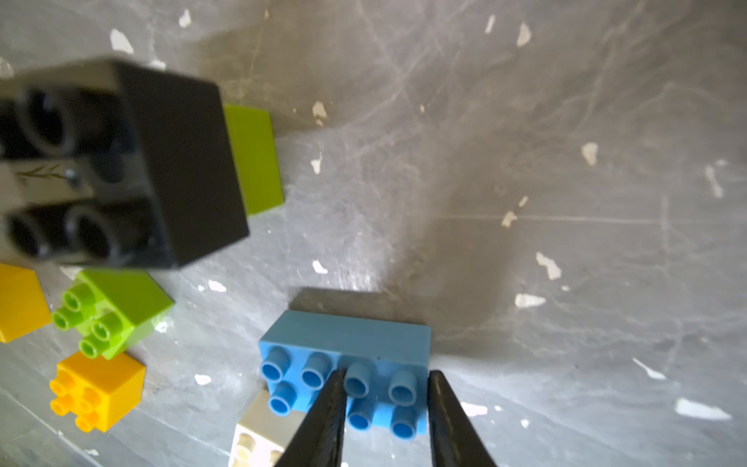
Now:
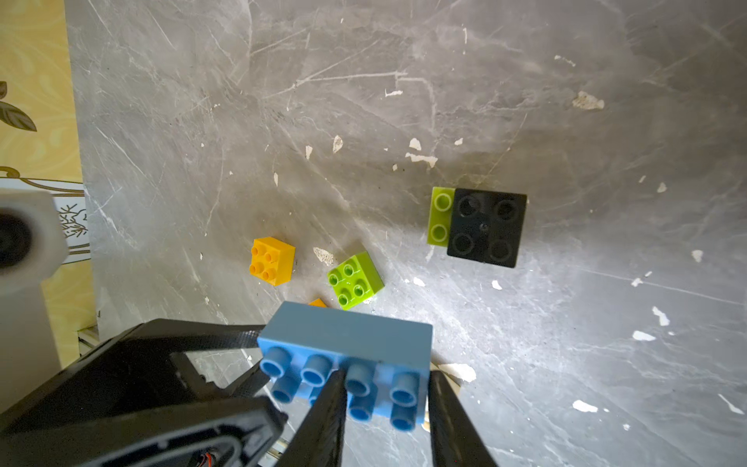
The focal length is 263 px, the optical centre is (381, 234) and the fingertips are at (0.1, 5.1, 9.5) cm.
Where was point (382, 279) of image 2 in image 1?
[169, 293]
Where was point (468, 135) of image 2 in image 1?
[195, 2]
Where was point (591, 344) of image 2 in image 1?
[464, 327]
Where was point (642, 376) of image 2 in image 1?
[535, 356]
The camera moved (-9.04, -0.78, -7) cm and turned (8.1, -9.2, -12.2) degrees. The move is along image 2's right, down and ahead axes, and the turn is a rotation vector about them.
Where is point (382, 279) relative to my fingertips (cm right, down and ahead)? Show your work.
Match in image 1: (169, 293)
Lens distortion: small
With the camera's turn undone = (169, 293) rotated by (-8.1, 9.2, 12.2) degrees = (216, 285)
Parallax in x = 216 - 382 = -166 px
Pixels from centre = 216 - 381 = -165 px
Depth = (focal length * move right - pixels from centre * move ahead) / parallax = (263 * (-9.04) - (-165) * (-7)) / (-166) = (-2377.52 - 1155) / (-166) = -3532.52 / (-166) = 21.3 cm
Right of the camera ~ 0.1 cm
Down from the camera ~ 3.4 cm
From the fingertips = (right, down, depth) - fingertips = (0.1, 3.4, 21.3) - (0.1, 5.1, 9.5) = (0.0, -1.7, 11.8) cm
Between the fingers? no
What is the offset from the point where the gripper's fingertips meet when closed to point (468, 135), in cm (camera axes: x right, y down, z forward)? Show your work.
Match in image 1: (195, 2)
Lens distortion: small
With the camera's turn undone = (195, 2) rotated by (-8.1, 9.2, 12.2) degrees = (306, 52)
Parallax in x = 306 - 468 = -162 px
Pixels from centre = 306 - 381 = -75 px
Depth = (focal length * move right - pixels from centre * move ahead) / parallax = (263 * (-9.04) - (-75) * (-7)) / (-162) = (-2377.52 - 525) / (-162) = -2902.52 / (-162) = 17.9 cm
Right of the camera ~ 5.9 cm
Down from the camera ~ -6.3 cm
From the fingertips = (right, down, depth) - fingertips = (5.9, -6.3, 17.9) - (0.1, 5.1, 9.5) = (5.8, -11.4, 8.4) cm
Between the fingers? no
